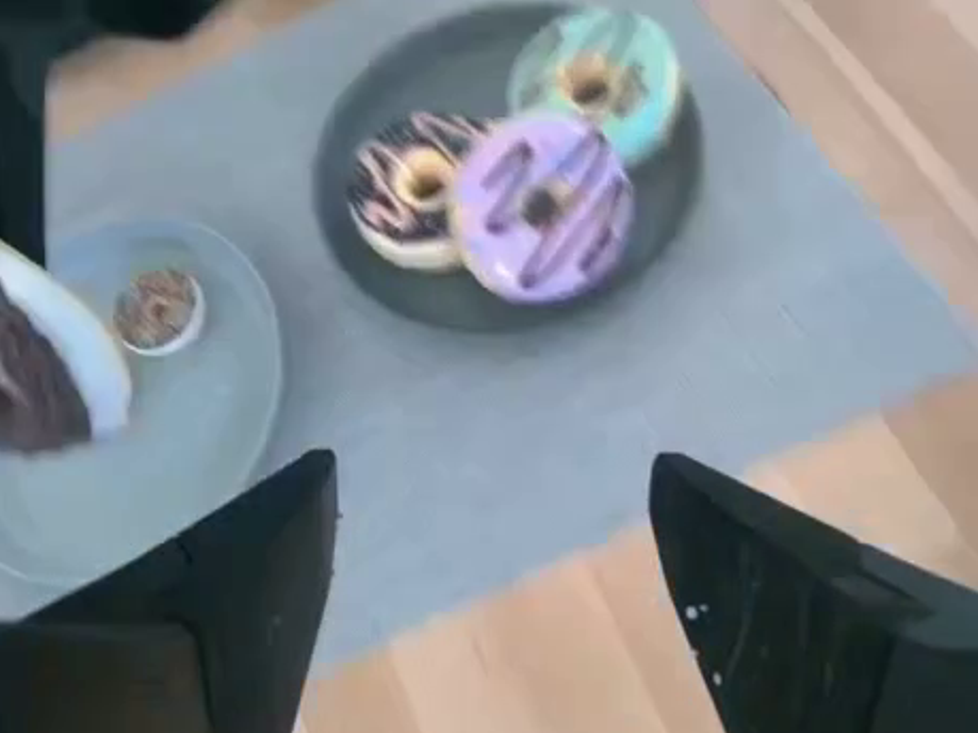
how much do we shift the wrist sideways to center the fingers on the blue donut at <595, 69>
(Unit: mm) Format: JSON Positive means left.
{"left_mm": -65}
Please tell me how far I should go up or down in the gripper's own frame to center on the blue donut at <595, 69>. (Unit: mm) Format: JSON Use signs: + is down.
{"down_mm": -77}
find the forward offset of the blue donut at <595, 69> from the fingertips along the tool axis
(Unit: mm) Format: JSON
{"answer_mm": 268}
